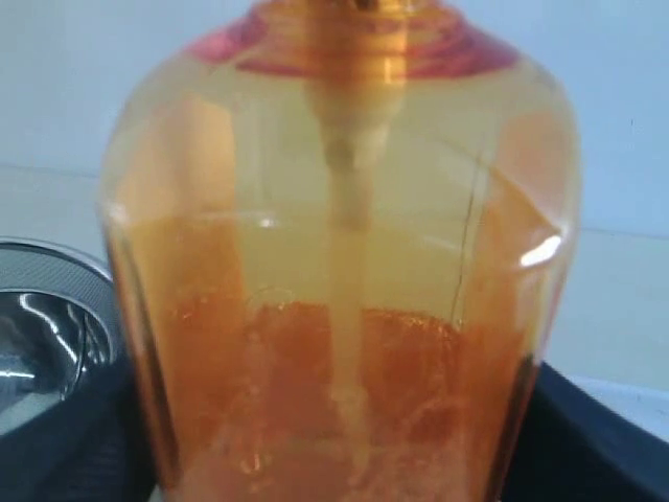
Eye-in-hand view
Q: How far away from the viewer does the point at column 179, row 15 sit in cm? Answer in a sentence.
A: From where the picture was taken, the point at column 179, row 15 is about 43.8cm away.
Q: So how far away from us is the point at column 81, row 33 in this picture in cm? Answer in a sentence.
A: In camera coordinates, the point at column 81, row 33 has a depth of 46.3cm.
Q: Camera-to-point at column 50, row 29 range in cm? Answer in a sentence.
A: Seen from the camera, the point at column 50, row 29 lies at a depth of 46.6cm.
